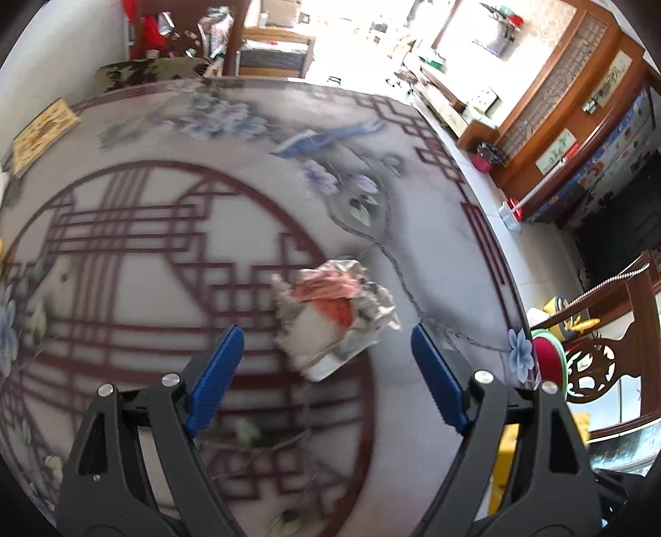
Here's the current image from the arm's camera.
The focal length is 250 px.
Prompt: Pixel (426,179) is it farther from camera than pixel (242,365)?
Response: yes

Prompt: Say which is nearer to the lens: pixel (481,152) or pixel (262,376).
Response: pixel (262,376)

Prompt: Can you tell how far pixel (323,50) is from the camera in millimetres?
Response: 2615

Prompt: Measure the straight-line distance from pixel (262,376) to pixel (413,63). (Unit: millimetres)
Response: 3848

